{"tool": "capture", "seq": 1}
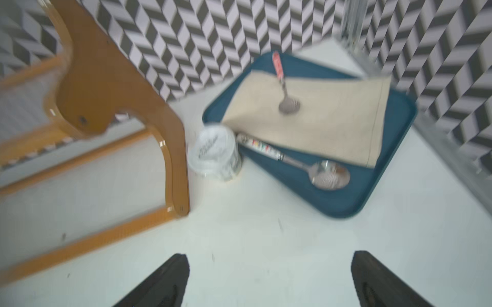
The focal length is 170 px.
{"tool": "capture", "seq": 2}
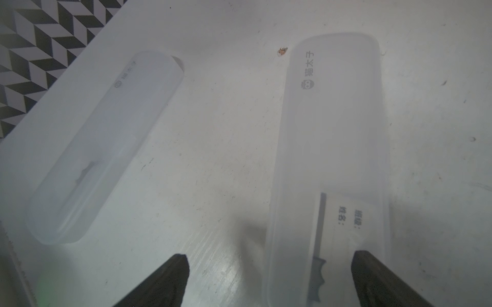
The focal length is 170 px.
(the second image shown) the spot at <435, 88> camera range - 14 cm
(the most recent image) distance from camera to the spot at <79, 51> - 32 cm
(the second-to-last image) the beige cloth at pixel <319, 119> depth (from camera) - 27 cm
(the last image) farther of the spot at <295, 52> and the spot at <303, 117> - The spot at <295, 52>
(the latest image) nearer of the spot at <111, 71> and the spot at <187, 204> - The spot at <187, 204>
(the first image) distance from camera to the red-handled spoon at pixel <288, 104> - 29 cm
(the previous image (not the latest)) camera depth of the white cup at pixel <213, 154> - 23 cm
